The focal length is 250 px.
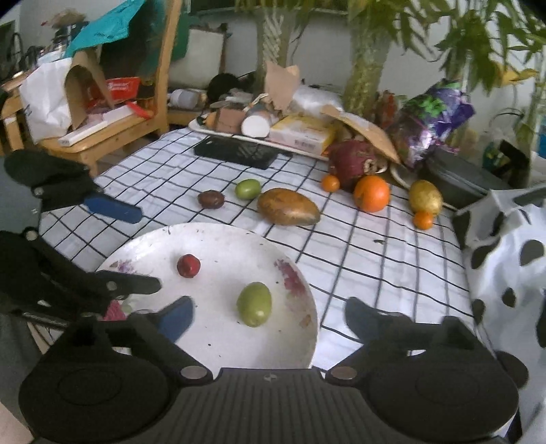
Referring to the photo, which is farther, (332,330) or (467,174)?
(467,174)

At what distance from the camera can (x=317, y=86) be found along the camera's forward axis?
0.77 m

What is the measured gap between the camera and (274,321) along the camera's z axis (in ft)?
0.69

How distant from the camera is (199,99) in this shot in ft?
2.93

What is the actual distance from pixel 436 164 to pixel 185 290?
0.42m

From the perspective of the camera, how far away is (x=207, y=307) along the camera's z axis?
0.22 meters

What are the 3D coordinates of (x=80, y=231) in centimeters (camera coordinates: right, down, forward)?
(-25.3, -0.8, 27.3)

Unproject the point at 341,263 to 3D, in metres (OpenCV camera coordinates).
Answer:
(0.079, 0.028, 0.277)

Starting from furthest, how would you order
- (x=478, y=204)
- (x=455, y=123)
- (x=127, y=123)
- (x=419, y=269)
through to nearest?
(x=127, y=123) → (x=455, y=123) → (x=478, y=204) → (x=419, y=269)

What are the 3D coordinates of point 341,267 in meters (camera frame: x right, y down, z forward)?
(0.078, 0.032, 0.272)

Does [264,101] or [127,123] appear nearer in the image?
[264,101]

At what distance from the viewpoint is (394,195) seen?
391 millimetres

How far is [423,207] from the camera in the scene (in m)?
0.33

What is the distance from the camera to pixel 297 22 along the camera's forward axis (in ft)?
1.51

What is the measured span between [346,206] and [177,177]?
0.26 m

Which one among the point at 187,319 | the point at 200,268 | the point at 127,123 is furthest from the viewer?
the point at 127,123

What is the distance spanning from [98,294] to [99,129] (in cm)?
75.0

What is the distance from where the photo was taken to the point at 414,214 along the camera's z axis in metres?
0.36

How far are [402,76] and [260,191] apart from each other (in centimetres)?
89.1

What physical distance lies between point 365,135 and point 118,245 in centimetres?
40.9

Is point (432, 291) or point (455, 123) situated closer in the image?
point (432, 291)

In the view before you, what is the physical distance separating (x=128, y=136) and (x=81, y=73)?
0.31 metres

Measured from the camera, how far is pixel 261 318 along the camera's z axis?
197mm
